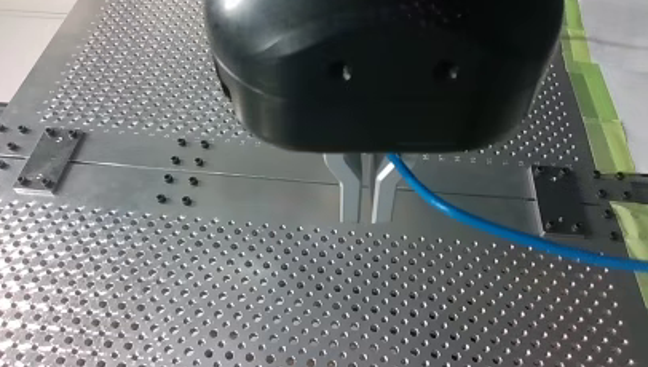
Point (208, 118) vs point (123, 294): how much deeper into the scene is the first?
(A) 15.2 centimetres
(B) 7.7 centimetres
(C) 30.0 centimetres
A
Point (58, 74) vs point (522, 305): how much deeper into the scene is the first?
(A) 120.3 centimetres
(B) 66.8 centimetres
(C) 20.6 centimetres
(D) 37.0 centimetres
C
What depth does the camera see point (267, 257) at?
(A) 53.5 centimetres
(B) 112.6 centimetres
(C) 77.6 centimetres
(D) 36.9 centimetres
A
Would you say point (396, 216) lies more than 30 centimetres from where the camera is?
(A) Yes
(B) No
A
